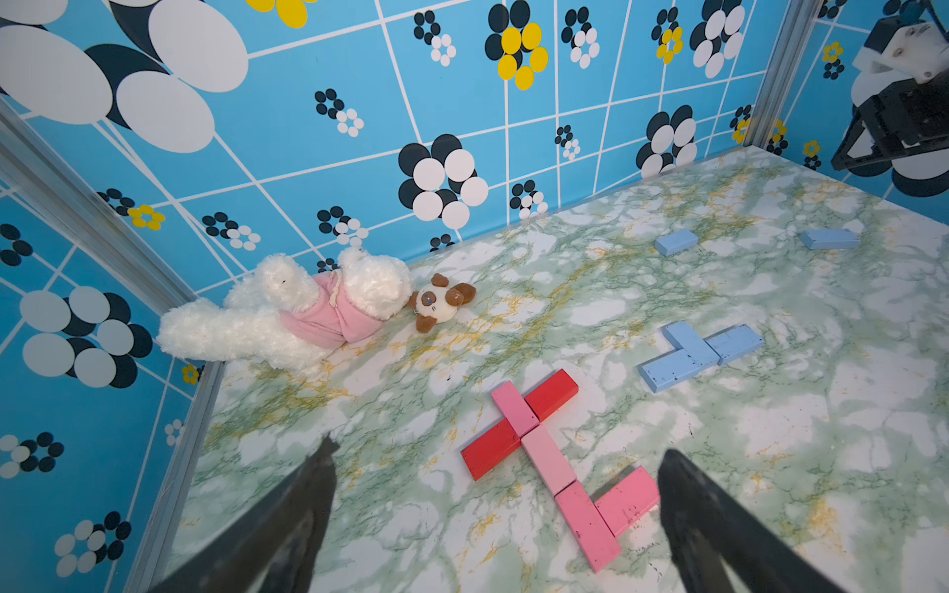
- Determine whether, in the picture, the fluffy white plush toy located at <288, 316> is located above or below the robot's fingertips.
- Above
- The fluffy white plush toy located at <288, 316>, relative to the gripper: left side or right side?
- Left
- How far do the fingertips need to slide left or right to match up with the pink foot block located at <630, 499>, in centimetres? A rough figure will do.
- Right: 13 centimetres
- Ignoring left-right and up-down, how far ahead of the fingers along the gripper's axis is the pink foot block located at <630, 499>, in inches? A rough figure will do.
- About 5 inches
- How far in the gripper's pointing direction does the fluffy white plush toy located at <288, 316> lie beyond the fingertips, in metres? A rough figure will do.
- About 0.28 metres
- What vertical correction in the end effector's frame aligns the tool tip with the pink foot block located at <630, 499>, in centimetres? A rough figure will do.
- Down: 23 centimetres
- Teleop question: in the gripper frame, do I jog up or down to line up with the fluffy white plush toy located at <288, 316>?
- Down
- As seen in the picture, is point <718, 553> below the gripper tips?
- Yes
